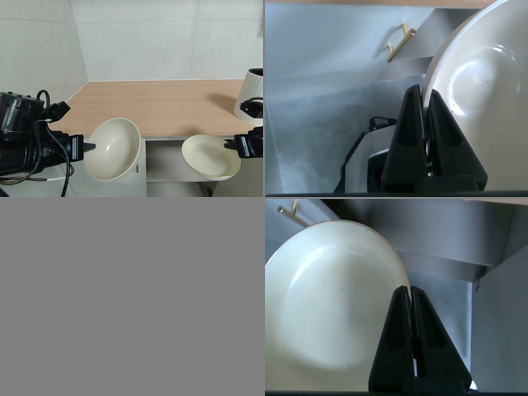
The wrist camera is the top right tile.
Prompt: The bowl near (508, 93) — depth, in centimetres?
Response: 16.0 centimetres

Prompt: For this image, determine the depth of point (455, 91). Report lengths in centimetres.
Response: 15.6 centimetres

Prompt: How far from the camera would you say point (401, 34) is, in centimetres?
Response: 38.0 centimetres

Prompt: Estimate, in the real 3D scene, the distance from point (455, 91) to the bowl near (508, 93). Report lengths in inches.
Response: 2.1 inches

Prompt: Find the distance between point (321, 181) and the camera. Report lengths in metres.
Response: 0.883 metres

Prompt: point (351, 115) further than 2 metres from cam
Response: no

